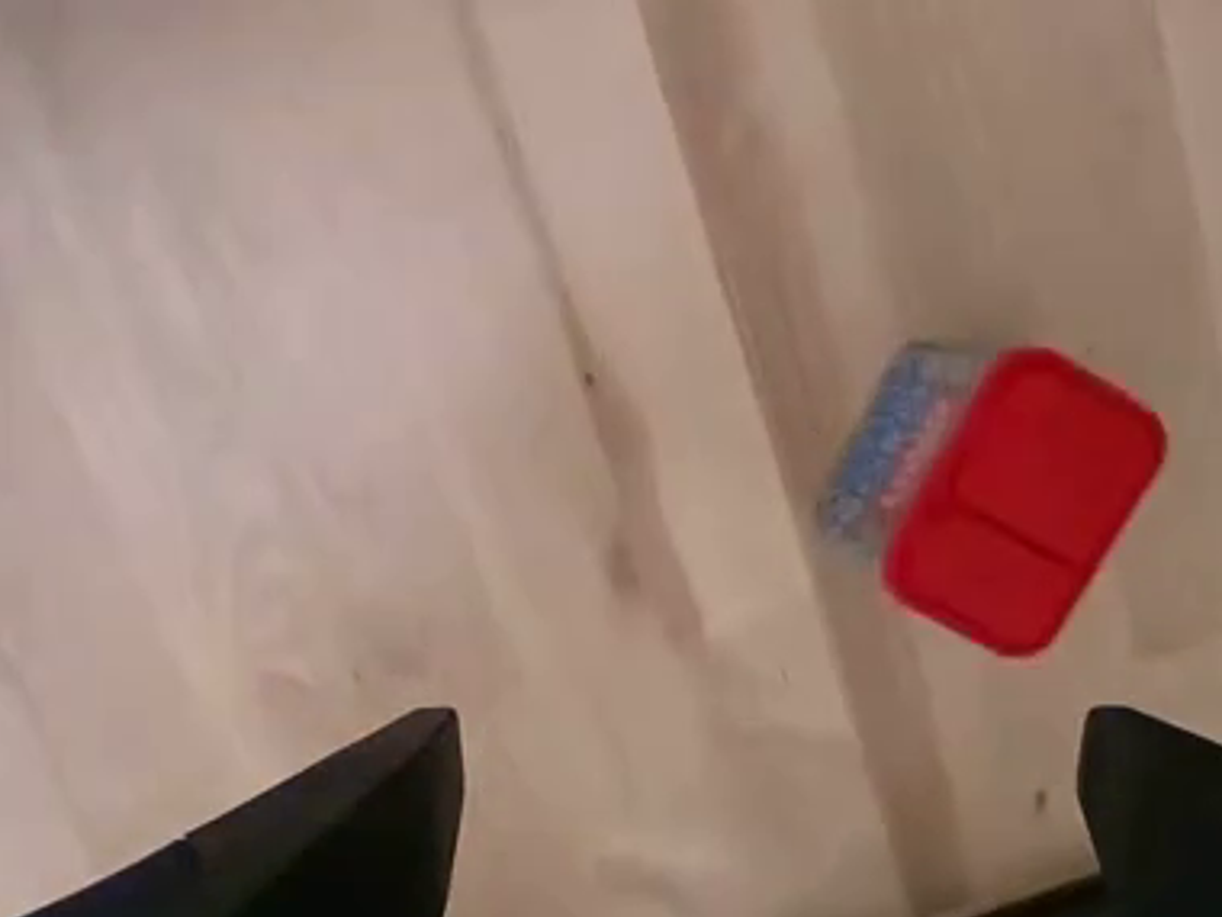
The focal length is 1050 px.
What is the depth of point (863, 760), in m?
0.334
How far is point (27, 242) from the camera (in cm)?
27.5
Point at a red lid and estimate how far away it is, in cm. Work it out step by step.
Pixel: (1037, 481)
Edges: (948, 626), (1098, 378)
Size in pixels = sqrt((1098 - 948)^2 + (626 - 378)^2) = 290 px
Physical size: about 6.4 cm
Distance from the camera = focal length * physical size / size in pixels = 1050 * 6.4 / 290 = 23.2 cm
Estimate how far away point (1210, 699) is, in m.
0.342
